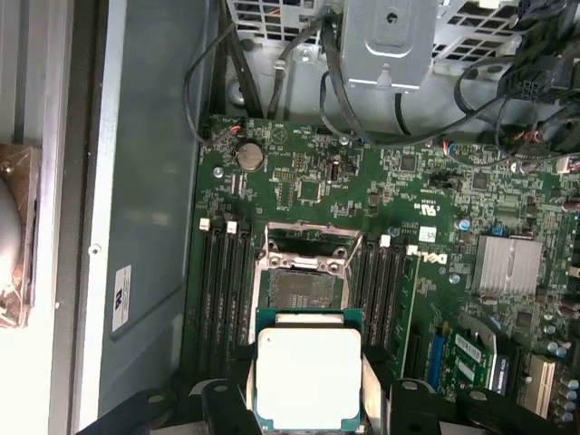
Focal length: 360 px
Prompt: Say how far the open cpu socket at pixel (301, 288) is from the silver heatsink at pixel (509, 265). I need it in millimetres. Return JSON.
Response: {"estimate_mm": 165}

Prompt: Does the silver heatsink fit in 60 mm of space side to side? Return JSON.
Response: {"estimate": true}

